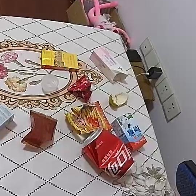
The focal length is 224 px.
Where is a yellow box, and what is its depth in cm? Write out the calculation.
Location: (58, 60)
Opposite edges: (40, 57), (77, 60)
Apparent span = √((77 − 40)² + (60 − 57)²) = 37 px
Actual span ≈ 10.0 cm
Distance from the camera = focal length × actual span ÷ apparent span = 224 × 10.0 ÷ 37 = 60.5 cm
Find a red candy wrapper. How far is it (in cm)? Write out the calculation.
Location: (80, 86)
Opposite edges: (76, 98), (89, 79)
Apparent span = √((89 − 76)² + (98 − 79)²) = 23 px
Actual span ≈ 5.6 cm
Distance from the camera = focal length × actual span ÷ apparent span = 224 × 5.6 ÷ 23 = 54.5 cm
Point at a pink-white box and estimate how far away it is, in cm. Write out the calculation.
Location: (107, 65)
Opposite edges: (94, 49), (125, 83)
Apparent span = √((125 − 94)² + (83 − 49)²) = 46 px
Actual span ≈ 13.1 cm
Distance from the camera = focal length × actual span ÷ apparent span = 224 × 13.1 ÷ 46 = 63.8 cm
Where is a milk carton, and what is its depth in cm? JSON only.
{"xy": [129, 133], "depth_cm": 50.4}
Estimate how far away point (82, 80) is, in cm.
54.6
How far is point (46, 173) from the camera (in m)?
0.420
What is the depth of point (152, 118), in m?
1.025
